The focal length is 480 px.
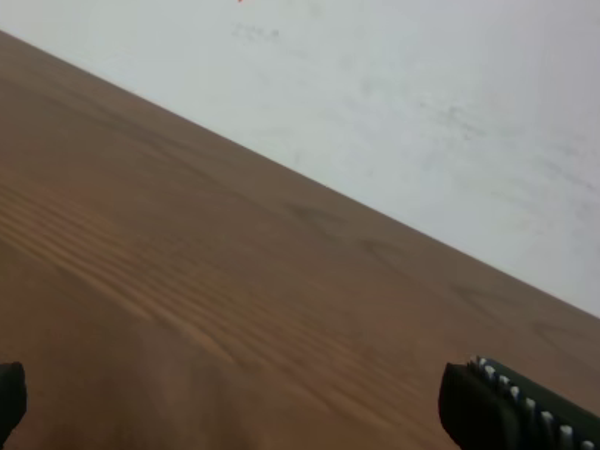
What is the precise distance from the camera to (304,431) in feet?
0.996

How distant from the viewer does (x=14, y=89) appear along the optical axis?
1.599 feet

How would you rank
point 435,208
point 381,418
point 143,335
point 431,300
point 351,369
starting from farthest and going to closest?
1. point 435,208
2. point 431,300
3. point 351,369
4. point 381,418
5. point 143,335

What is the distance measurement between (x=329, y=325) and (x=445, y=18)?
355 mm

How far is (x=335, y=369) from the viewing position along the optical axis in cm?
36.1

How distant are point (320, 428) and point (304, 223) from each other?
0.250 meters

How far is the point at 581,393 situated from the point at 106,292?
1.465 ft

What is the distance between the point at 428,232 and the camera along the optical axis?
2.107 feet

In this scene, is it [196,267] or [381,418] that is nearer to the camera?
[381,418]

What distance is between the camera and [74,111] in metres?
0.506

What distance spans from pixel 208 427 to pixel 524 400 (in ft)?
0.749

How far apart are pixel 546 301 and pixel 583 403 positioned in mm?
177

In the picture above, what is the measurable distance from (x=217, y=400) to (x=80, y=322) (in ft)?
0.326

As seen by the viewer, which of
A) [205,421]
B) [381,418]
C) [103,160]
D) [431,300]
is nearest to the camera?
[205,421]

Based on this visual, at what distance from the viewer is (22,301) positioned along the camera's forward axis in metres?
0.280

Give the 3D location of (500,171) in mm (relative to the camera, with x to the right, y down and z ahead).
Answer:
(232, -63, 596)

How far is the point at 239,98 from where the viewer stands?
23.52 inches

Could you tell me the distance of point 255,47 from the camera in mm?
568

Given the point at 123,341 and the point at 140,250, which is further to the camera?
the point at 140,250

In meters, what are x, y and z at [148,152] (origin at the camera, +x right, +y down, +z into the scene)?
(-0.165, -0.078, 0.501)

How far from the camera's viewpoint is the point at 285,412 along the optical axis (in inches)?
12.13

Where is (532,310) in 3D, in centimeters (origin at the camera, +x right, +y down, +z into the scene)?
(26.6, 9.9, 59.4)

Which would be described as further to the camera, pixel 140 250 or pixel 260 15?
pixel 260 15
